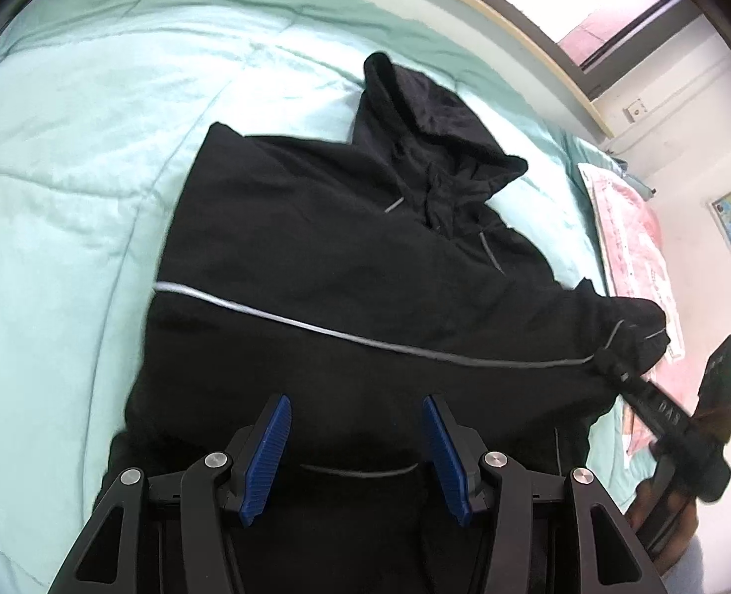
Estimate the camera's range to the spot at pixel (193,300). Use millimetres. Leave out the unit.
168
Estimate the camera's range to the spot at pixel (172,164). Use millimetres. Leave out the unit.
216
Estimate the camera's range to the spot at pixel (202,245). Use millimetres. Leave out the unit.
184
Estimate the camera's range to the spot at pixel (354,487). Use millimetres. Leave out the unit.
180
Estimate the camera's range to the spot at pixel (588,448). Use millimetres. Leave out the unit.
295
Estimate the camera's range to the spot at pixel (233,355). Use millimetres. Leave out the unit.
168
